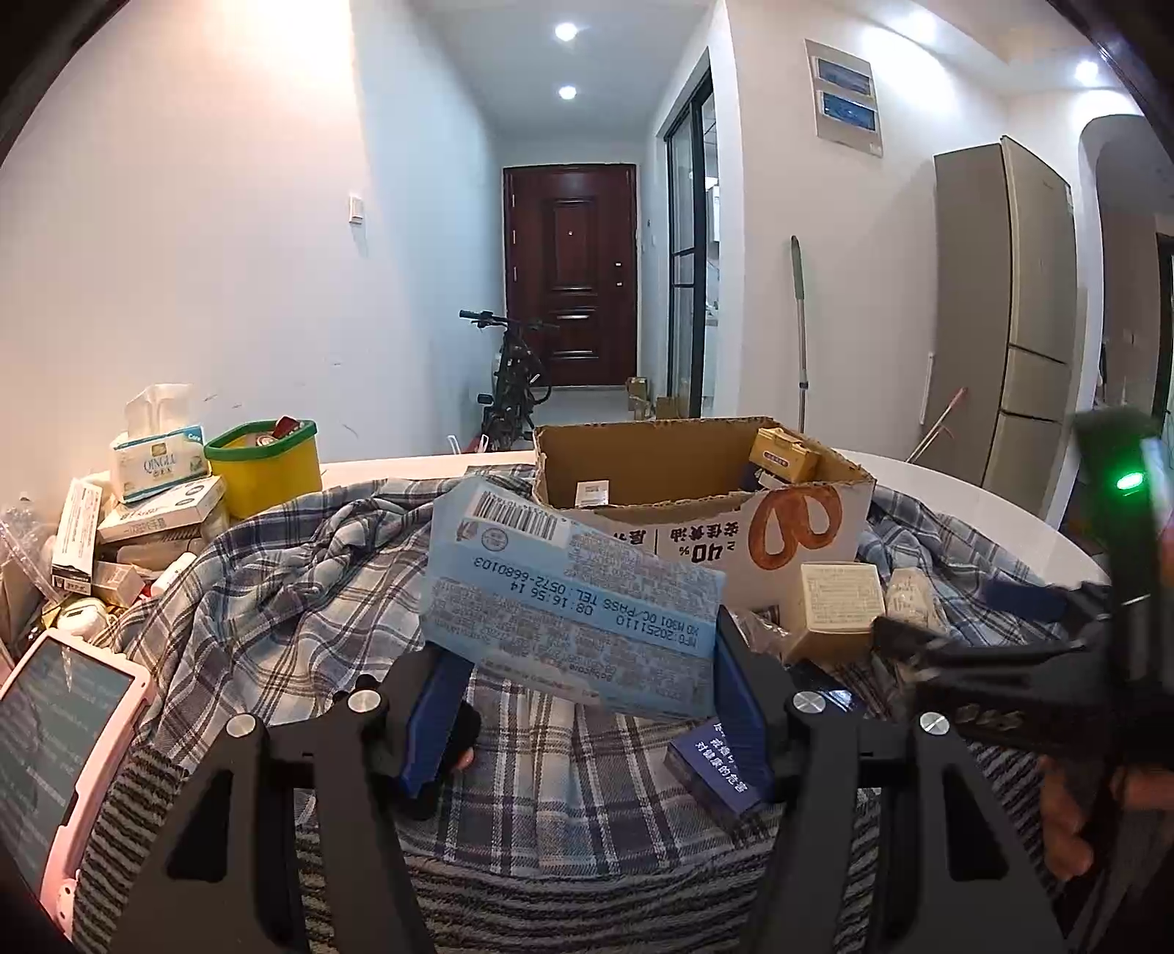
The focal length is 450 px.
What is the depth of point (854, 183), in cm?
119.6
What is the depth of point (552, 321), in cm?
399.8
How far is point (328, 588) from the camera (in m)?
0.30
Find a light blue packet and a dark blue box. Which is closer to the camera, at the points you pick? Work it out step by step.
Light blue packet: at (573, 594), depth ≈ 9.6 cm
Dark blue box: at (715, 763), depth ≈ 16.6 cm
Compare the depths: 9.6 < 16.6
Closer: light blue packet
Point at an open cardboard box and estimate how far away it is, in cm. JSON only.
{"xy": [704, 506], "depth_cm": 24.1}
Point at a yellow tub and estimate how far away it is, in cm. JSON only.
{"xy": [268, 470], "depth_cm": 38.3}
